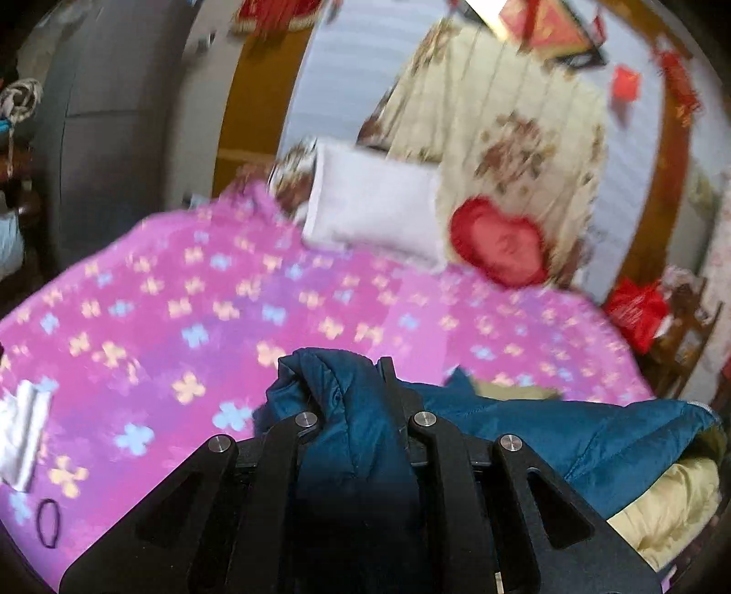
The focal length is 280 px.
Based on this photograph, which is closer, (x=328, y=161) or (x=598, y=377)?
(x=598, y=377)

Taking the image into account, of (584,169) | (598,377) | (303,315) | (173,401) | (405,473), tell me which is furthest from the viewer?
(584,169)

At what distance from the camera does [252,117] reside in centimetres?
99.1

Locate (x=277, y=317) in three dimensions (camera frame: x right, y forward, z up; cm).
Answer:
(-12.3, 39.8, -2.6)

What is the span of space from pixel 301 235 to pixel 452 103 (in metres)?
0.714

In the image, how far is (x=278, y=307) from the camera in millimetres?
420

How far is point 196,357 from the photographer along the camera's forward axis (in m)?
0.287

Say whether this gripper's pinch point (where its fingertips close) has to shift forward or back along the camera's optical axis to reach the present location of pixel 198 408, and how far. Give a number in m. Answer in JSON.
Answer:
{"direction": "forward", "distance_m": 0.103}

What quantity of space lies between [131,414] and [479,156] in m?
1.142

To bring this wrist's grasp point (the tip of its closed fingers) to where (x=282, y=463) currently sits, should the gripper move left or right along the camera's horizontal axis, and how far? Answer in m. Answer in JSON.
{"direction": "left", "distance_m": 0.020}

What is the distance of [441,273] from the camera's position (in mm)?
761

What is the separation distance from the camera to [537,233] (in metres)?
0.986

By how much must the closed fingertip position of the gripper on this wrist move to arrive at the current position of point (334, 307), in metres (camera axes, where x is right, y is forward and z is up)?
(-0.045, 0.332, 0.022)

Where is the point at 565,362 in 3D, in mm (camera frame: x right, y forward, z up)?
(462, 504, -142)

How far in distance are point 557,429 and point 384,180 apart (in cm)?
78.0

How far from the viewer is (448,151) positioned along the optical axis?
2.849 feet

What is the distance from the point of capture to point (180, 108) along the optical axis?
1000 mm

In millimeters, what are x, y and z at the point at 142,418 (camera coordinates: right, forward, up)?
(-213, 195, -116)

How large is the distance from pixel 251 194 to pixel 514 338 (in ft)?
2.582

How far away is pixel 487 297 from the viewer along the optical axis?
0.698 meters

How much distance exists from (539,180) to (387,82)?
2.356 ft

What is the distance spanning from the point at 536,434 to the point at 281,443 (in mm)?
127

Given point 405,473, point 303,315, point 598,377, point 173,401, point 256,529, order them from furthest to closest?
1. point 598,377
2. point 303,315
3. point 173,401
4. point 405,473
5. point 256,529

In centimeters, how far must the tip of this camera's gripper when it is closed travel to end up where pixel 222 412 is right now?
19.2

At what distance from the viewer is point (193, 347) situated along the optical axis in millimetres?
299

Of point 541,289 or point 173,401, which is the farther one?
point 541,289
